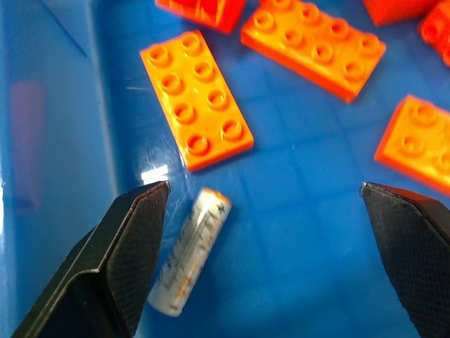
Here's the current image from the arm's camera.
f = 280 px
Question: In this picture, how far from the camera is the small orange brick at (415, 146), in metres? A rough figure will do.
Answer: About 0.11 m.

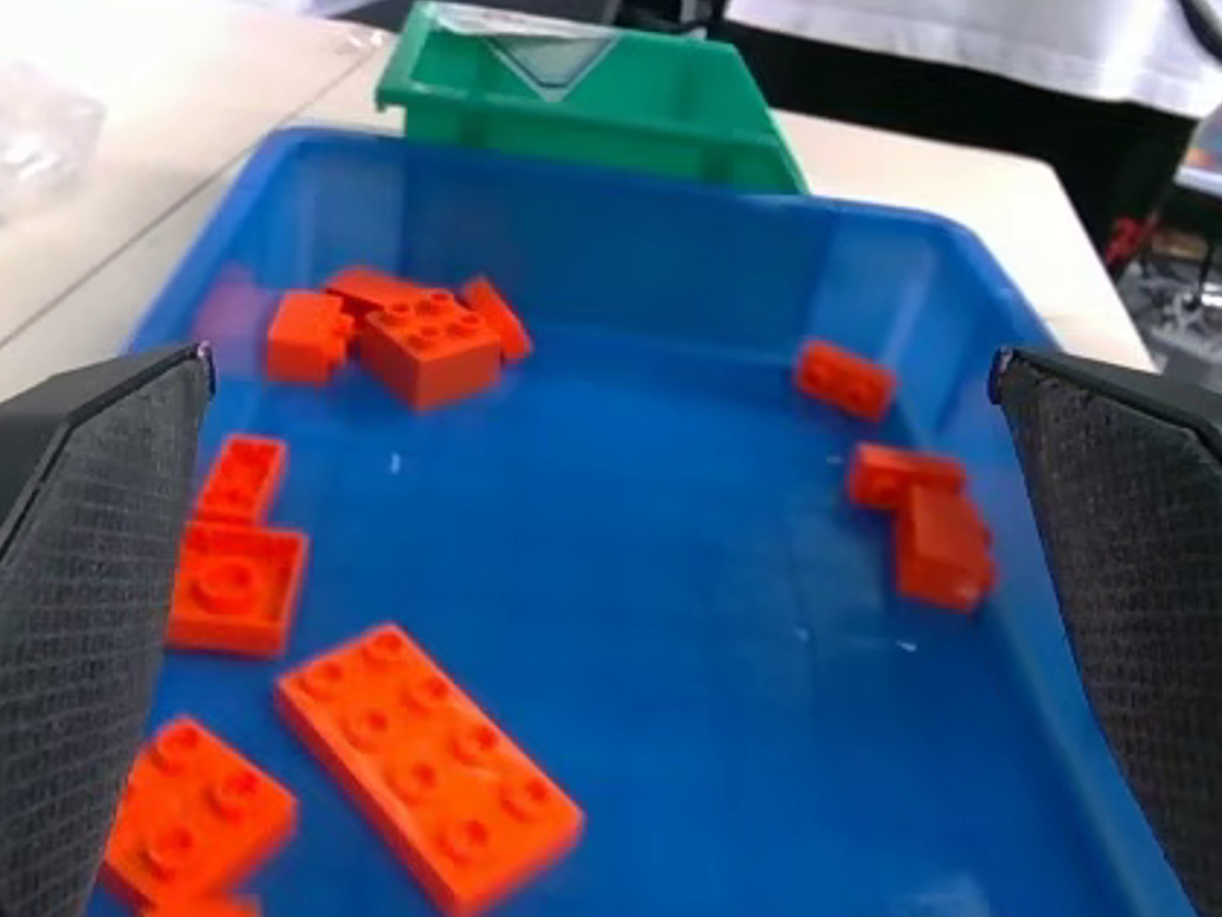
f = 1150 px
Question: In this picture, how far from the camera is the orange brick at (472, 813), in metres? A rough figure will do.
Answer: About 0.21 m.

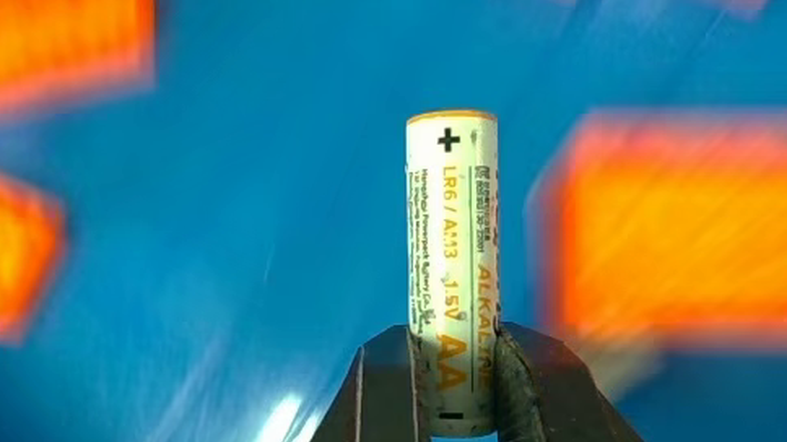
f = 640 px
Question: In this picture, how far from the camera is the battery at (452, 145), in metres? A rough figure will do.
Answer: About 0.09 m.

